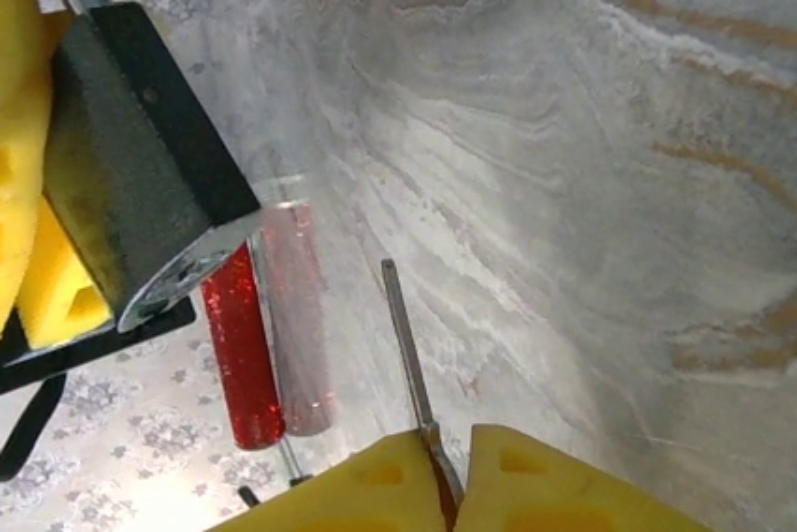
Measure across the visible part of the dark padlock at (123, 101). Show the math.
Physical span ≈ 1.9 cm
Opposite edges: (47, 144), (178, 72)
Span in the image = sqrt((178 - 47)^2 + (144 - 72)^2) = 149 px
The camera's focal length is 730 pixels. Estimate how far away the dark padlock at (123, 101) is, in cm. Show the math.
Distance = focal length * physical span / span in the image = 730 * 1.9 / 149 = 9.3 cm
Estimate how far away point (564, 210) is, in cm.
9.4
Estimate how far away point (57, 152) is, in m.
0.09
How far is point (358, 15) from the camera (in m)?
0.17
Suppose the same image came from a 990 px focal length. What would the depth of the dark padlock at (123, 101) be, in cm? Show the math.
Distance = focal length * physical span / span in the image = 990 * 1.9 / 149 = 12.6 cm
